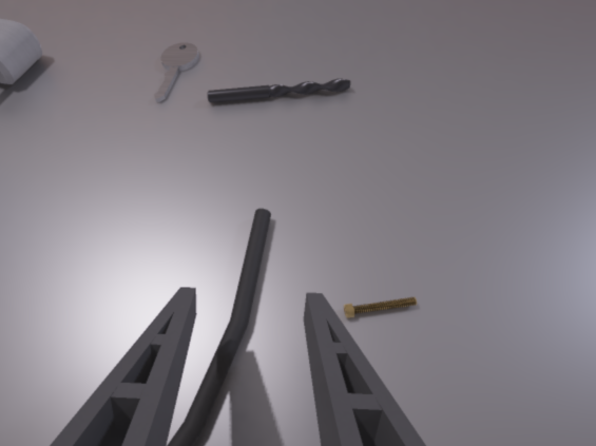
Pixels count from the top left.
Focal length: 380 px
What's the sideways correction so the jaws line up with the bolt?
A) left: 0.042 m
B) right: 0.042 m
B) right: 0.042 m
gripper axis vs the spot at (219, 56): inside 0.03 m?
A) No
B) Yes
A) No
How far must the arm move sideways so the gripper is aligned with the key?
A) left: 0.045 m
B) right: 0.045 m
A) left: 0.045 m
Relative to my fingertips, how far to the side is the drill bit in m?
right: 0.009 m
